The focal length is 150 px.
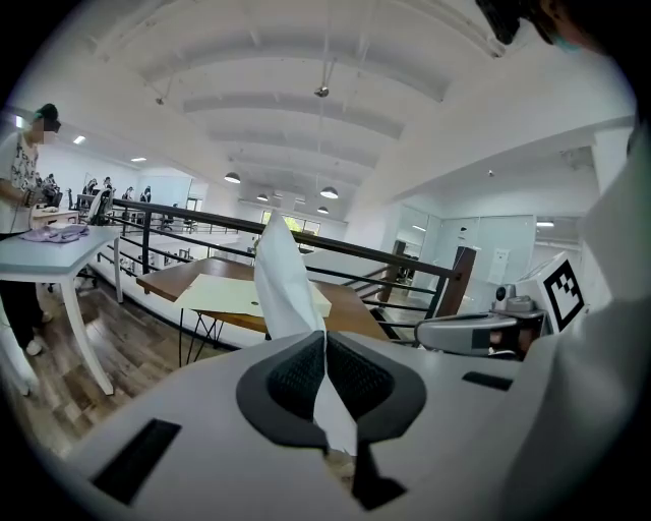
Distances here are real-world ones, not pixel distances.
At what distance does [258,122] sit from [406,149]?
133.51 inches

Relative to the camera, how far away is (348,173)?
4583 mm

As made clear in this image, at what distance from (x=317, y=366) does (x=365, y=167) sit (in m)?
5.057

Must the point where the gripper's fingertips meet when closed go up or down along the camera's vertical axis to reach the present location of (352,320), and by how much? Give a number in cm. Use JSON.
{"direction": "down", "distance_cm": 18.9}

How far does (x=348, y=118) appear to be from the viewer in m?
2.540

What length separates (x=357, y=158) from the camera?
3.791m

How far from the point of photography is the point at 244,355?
0.221 feet

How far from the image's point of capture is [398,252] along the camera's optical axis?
8.305 ft

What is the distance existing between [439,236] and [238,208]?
23.343 feet

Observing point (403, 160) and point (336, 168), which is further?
point (336, 168)

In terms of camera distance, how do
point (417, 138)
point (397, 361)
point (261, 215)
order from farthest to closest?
point (261, 215) > point (417, 138) > point (397, 361)

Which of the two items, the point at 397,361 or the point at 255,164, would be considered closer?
the point at 397,361

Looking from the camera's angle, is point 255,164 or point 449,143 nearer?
point 449,143

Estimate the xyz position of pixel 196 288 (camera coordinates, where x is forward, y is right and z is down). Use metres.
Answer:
(0.479, -0.480, 0.111)

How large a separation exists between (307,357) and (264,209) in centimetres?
686.4

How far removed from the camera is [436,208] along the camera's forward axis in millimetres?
3248

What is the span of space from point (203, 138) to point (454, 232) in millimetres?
7236

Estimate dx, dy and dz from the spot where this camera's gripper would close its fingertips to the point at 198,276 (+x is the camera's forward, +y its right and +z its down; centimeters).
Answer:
(47.3, -57.5, 2.4)

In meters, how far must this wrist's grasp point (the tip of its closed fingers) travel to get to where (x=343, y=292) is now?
0.796

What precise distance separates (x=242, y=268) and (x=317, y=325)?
900 mm

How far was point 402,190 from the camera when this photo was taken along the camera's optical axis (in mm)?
2597

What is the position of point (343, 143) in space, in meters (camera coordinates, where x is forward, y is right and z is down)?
(3.341, 0.487, -2.916)

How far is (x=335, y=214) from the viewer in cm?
606.9

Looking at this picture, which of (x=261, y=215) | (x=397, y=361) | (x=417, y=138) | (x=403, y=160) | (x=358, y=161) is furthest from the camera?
(x=261, y=215)

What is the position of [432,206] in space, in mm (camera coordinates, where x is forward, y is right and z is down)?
(3227, 2684, -1314)

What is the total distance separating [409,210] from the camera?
3620 millimetres

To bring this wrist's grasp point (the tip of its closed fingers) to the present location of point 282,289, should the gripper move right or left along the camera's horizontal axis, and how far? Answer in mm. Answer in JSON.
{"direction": "left", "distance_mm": 43}
